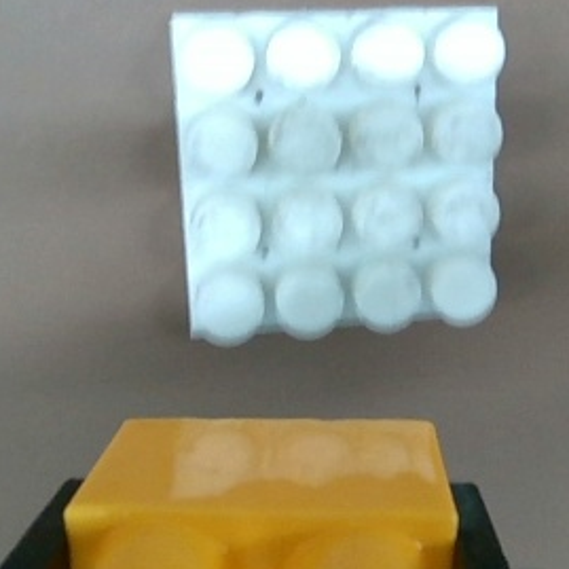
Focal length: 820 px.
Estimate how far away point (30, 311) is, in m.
0.332
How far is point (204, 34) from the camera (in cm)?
30.5
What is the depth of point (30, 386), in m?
0.340
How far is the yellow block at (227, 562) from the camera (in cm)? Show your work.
True size: about 6.1 cm
Endpoints: (72, 562), (449, 562)
Apparent size = 449 - 72 = 377 px
Distance from the camera = focal length * true size / apparent size = 820 * 6.1 / 377 = 13.3 cm
